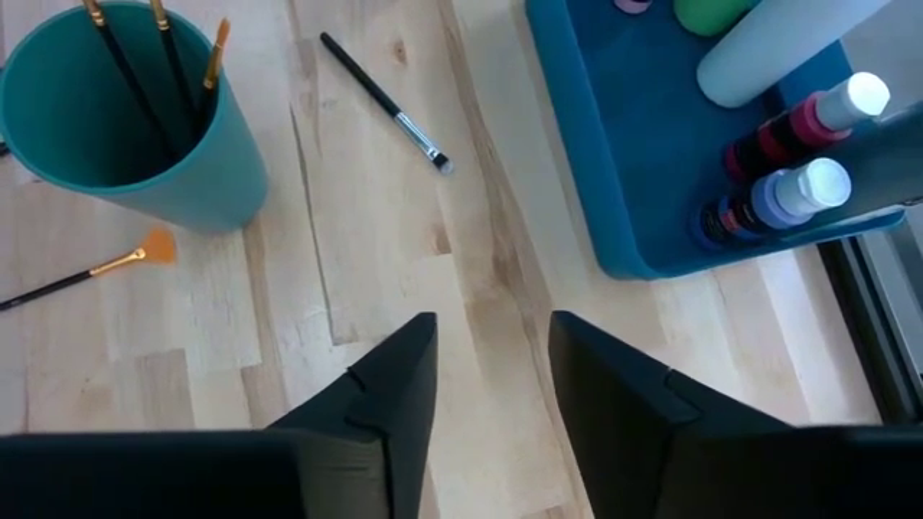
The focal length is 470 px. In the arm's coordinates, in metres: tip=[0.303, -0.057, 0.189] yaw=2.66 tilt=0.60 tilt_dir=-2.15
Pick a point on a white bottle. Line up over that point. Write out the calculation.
White bottle: at (789, 28)
Where the gripper would land: (454, 359)
Offset right in the picture ≈ 0.201 m
Offset up in the picture ≈ 0.199 m
Picture right, in the arm's axes = (cos(yaw), sin(yaw)) = (cos(2.66), sin(2.66)) = (-0.886, 0.463)
Picture up, in the arm's axes = (-sin(yaw), cos(yaw)) = (-0.463, -0.886)
Move = offset right · picture right + offset up · picture up = 0.201 · (-0.886, 0.463) + 0.199 · (-0.463, -0.886) = (-0.270, -0.083) m
Target = tip + move = (0.303, -0.057) + (-0.270, -0.083) = (0.033, -0.140) m
Length of the move = √((-0.270)² + (-0.083)²) = 0.282 m
Lined up before moving (within 0.02 m)? 0.282 ≥ 0.02, so no
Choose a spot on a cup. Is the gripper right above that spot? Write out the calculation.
Cup: at (75, 124)
Where the gripper would land: (454, 359)
Offset right in the picture ≈ -0.184 m
Offset up in the picture ≈ 0.102 m
Picture right, in the arm's axes = (cos(yaw), sin(yaw)) = (cos(2.66), sin(2.66)) = (-0.886, 0.463)
Picture up, in the arm's axes = (-sin(yaw), cos(yaw)) = (-0.463, -0.886)
Move = offset right · picture right + offset up · picture up = -0.184 · (-0.886, 0.463) + 0.102 · (-0.463, -0.886) = (0.116, -0.176) m
Target = tip + move = (0.303, -0.057) + (0.116, -0.176) = (0.419, -0.233) m
Length of the move = √(0.116² + (-0.176)²) = 0.211 m
Lined up (within 0.02 m)? 0.211 ≥ 0.02, so no
